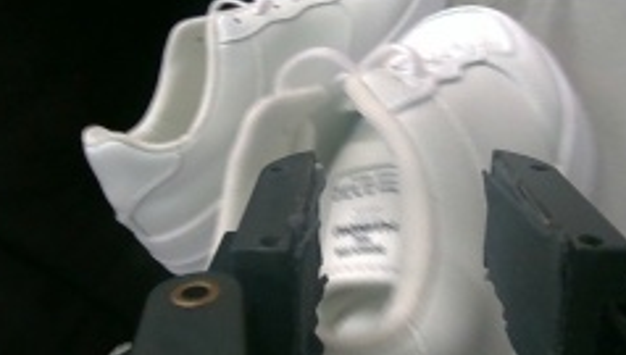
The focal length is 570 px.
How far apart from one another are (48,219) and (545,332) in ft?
4.473

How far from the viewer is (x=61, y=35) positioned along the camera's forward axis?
49.25 inches

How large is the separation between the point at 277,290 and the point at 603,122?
209 millimetres

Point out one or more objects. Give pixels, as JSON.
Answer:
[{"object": "small white label", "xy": [364, 232]}]

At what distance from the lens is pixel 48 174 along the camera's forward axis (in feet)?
4.207

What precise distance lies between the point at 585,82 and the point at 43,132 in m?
1.228

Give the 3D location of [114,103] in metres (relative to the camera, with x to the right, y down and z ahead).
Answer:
(-0.451, -0.170, 1.341)

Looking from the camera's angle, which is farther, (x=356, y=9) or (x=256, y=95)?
(x=356, y=9)

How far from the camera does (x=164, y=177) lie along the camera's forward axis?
11.57 inches

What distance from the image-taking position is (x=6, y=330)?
1.266 m

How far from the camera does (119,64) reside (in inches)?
52.37

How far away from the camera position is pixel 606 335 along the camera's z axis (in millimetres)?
73

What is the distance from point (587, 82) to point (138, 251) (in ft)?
4.337

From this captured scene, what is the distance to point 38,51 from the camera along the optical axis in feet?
4.037

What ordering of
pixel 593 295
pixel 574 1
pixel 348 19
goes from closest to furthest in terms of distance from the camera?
pixel 593 295
pixel 574 1
pixel 348 19

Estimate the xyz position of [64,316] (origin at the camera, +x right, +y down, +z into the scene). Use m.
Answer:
(-0.559, 0.315, 1.342)

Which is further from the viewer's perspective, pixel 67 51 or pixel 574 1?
pixel 67 51

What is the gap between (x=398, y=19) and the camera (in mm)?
347
